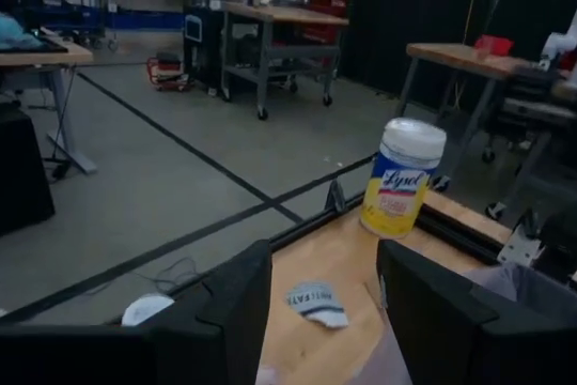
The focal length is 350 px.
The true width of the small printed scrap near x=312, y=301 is 8.6 cm.
